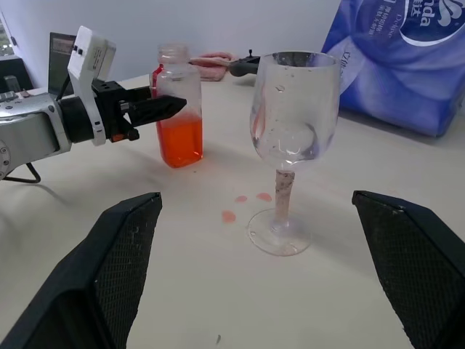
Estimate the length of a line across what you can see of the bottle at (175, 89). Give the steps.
Physical size ≈ 16.6 cm
Opposite edges: (172, 43), (182, 167)
Size in pixels = √((182 − 172)² + (167 − 43)²) = 124 px
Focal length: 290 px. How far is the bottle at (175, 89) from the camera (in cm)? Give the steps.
Depth = focal length × physical size ÷ size in pixels = 290 × 16.6 ÷ 124 = 38.8 cm
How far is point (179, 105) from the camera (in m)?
0.37
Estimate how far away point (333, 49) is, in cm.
55.4
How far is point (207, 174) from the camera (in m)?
0.41
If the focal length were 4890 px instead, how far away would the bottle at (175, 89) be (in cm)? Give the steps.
Depth = focal length × physical size ÷ size in pixels = 4890 × 16.6 ÷ 124 = 654.6 cm
